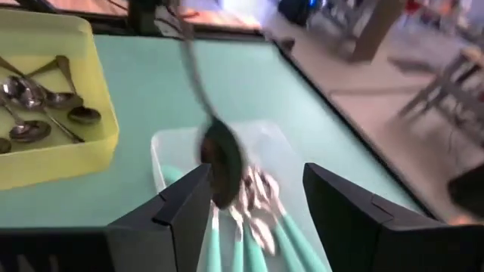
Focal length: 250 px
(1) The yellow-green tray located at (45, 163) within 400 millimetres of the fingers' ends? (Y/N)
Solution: Y
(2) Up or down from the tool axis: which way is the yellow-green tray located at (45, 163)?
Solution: down
